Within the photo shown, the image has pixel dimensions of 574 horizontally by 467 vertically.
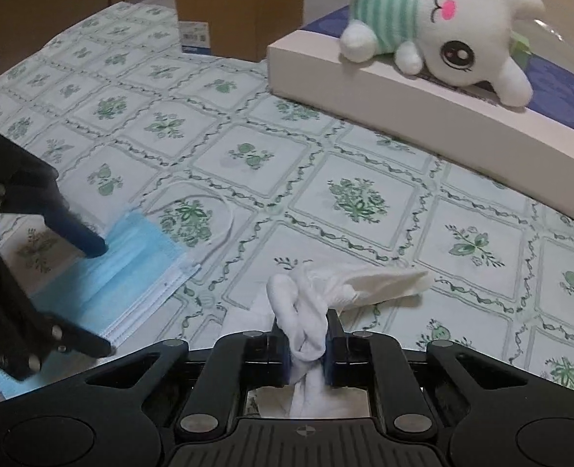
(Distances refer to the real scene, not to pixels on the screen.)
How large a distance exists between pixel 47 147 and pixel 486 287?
16.90 inches

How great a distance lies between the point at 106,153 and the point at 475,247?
13.01 inches

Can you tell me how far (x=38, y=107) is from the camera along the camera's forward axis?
14.70 inches

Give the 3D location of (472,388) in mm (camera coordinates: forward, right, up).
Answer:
(60, 36, -31)

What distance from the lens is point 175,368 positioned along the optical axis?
77 millimetres

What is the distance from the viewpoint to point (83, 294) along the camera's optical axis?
0.737ft

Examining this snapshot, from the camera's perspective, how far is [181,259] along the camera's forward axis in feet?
0.801

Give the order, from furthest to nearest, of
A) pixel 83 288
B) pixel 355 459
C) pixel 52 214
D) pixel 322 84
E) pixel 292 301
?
pixel 322 84 → pixel 83 288 → pixel 52 214 → pixel 292 301 → pixel 355 459

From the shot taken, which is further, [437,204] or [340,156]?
[340,156]

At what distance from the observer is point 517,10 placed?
22.6cm

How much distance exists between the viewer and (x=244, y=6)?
0.366 m

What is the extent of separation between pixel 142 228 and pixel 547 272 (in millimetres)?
311

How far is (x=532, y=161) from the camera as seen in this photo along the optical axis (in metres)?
0.257

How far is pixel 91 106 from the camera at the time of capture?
1.197 ft

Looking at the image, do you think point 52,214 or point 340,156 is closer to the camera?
point 52,214

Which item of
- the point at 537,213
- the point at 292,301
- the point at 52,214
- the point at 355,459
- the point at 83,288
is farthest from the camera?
the point at 537,213

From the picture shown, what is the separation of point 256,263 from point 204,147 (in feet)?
0.435

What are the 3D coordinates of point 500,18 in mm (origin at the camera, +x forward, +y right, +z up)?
(225, 174, 178)

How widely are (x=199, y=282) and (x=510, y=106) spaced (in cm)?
29.9

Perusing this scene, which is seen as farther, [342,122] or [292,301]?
[342,122]

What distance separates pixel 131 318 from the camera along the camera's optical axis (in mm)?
217

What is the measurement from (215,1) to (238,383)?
1.437ft

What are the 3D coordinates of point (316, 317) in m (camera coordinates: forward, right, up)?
(0.113, 0.009, -0.027)
